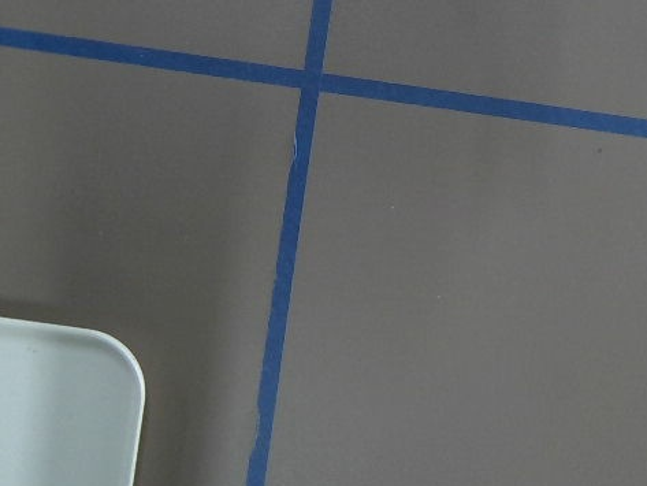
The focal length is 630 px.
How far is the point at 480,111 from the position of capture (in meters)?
0.346

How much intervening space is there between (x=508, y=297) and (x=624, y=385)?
83 mm

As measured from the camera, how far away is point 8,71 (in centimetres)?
34.1

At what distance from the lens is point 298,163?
0.346 m

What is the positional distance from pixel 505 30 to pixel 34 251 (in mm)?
284

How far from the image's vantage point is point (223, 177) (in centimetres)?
34.6

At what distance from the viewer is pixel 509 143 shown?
0.347 m

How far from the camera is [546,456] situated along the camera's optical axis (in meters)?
0.354

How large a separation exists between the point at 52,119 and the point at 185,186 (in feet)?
0.261

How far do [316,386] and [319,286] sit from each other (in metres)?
0.055

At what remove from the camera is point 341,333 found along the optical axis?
0.350m

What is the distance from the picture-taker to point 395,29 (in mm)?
343

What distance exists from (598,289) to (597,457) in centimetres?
9.5

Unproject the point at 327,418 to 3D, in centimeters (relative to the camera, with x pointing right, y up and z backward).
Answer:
(0.2, -9.7, -35.1)

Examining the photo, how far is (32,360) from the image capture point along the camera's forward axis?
34.3cm

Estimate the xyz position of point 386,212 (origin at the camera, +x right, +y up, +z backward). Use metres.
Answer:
(0.035, 0.017, -0.347)

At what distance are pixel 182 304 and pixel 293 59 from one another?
0.482ft

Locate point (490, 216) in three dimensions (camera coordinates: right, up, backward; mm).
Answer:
(93, 14, -348)
